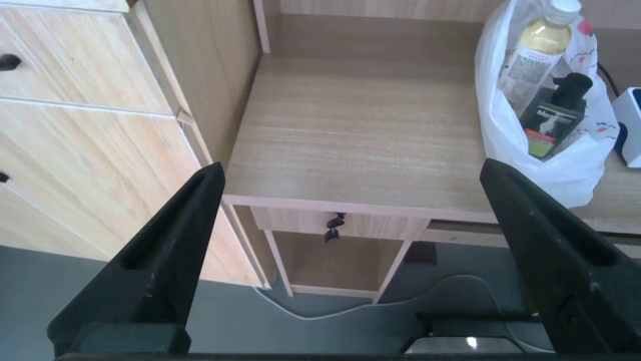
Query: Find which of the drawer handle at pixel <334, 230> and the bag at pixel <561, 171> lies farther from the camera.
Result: the drawer handle
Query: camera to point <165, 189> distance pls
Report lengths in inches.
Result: around 22.8 in
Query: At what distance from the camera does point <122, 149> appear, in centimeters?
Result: around 49.5 cm
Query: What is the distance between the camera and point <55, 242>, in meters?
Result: around 1.020 m
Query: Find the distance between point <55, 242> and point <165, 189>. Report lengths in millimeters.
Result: around 718 mm
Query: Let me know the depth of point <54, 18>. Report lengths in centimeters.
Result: around 32.2 cm
